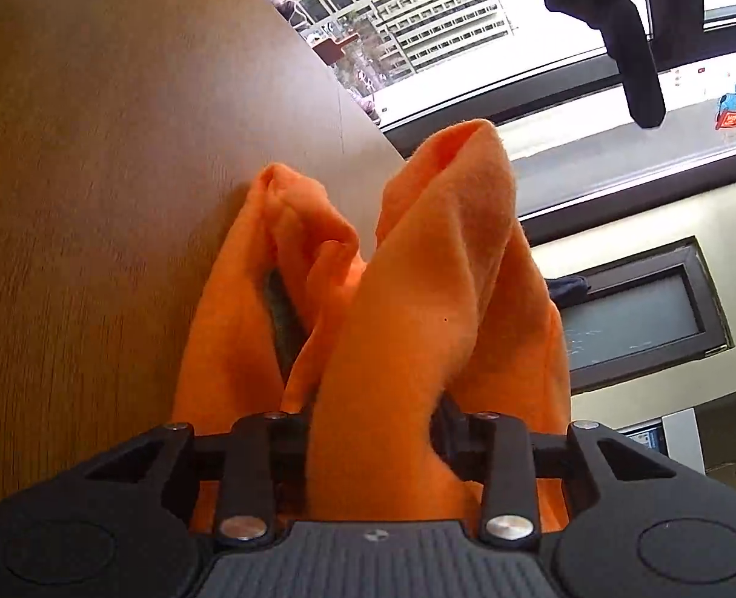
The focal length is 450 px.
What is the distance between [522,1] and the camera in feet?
2.94

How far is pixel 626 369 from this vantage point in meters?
1.42

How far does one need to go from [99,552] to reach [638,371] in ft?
5.53

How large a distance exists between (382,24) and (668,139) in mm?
1187

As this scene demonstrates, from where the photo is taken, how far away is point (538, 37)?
3.253 feet

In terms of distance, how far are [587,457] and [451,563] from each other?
0.122 ft

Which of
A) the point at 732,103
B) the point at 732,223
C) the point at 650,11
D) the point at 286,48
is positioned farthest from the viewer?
the point at 732,223

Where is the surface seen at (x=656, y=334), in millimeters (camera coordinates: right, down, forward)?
(1055, 132, 1415)

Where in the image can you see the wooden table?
(66, 182)

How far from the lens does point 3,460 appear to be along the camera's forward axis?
87 millimetres

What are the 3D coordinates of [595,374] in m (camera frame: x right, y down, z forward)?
(0.820, 0.273, 1.472)

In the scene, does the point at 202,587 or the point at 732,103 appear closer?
the point at 202,587

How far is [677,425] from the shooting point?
3.982 ft

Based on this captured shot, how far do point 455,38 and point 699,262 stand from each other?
4.035ft

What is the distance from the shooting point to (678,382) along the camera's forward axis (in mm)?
1285

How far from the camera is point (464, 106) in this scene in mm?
1170

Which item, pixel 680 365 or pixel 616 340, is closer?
pixel 680 365

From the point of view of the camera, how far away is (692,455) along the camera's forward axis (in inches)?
45.04
